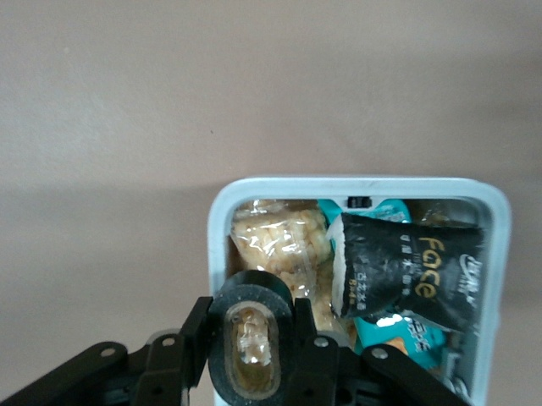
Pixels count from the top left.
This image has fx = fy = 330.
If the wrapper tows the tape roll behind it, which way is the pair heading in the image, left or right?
Right
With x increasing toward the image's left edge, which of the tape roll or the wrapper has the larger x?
The tape roll
